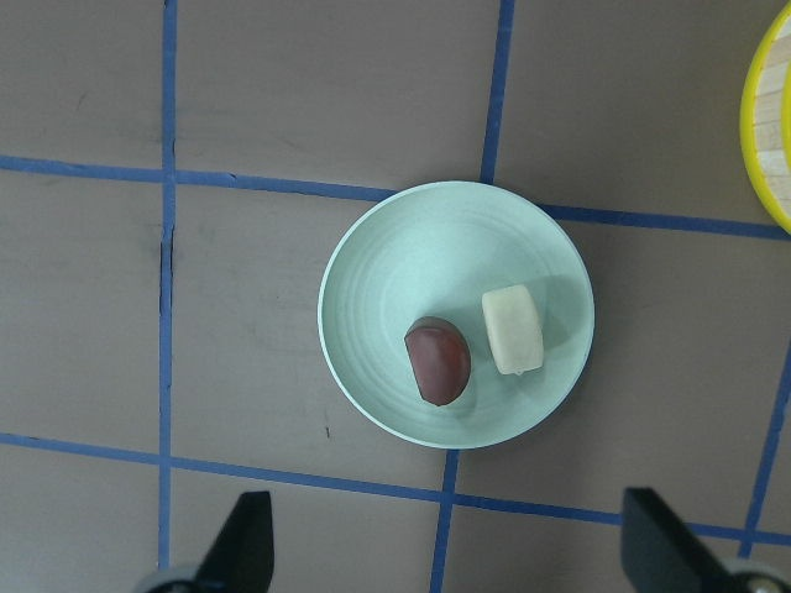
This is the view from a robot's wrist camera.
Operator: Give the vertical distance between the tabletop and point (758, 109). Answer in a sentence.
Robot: Its height is 0.019 metres.
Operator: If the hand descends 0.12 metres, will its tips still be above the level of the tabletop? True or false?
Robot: True
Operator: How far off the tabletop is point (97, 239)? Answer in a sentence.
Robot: Its height is 0.000 metres.
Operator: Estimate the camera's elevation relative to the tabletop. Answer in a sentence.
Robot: It's 0.432 metres up.
